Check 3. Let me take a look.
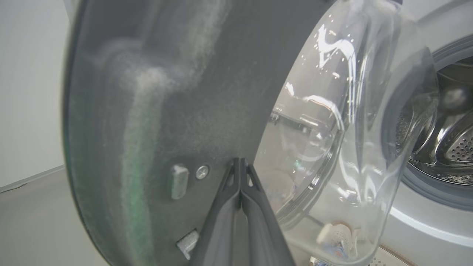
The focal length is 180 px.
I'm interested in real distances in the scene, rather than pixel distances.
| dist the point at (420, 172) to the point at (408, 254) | 22.3cm |
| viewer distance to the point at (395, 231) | 44.5cm |
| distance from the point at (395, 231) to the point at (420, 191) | 12.5cm |
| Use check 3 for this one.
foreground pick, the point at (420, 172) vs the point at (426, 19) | the point at (426, 19) |
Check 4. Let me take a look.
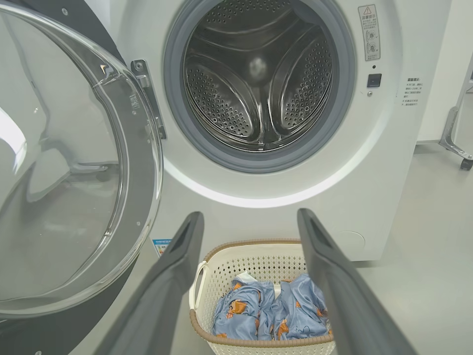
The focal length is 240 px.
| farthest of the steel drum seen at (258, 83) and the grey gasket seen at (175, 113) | the steel drum |
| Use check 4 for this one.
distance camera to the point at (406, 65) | 39.2cm |
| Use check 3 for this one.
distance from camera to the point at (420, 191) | 40.0cm |
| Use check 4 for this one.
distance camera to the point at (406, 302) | 53.2cm |
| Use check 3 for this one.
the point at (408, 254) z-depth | 44.0cm |
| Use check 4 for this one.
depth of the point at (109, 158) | 32.3cm |
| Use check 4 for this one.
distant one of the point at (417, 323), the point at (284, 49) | the point at (284, 49) |
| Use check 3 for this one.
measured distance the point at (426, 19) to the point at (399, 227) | 45.8cm |
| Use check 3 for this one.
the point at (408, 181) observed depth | 40.8cm |
